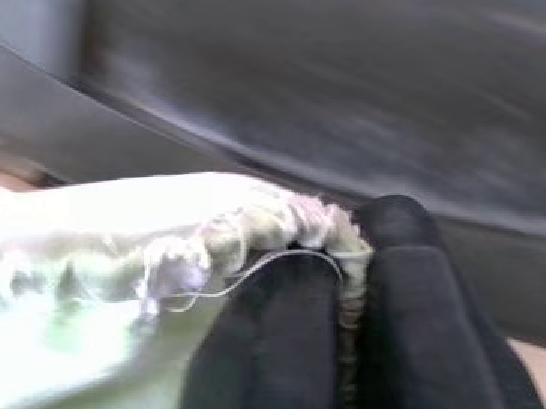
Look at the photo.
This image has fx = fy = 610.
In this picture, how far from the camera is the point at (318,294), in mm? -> 69
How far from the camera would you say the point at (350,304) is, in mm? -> 75
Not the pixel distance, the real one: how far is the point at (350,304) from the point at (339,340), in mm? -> 9
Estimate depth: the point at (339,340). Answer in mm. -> 67
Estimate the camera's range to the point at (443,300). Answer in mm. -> 66
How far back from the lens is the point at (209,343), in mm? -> 65
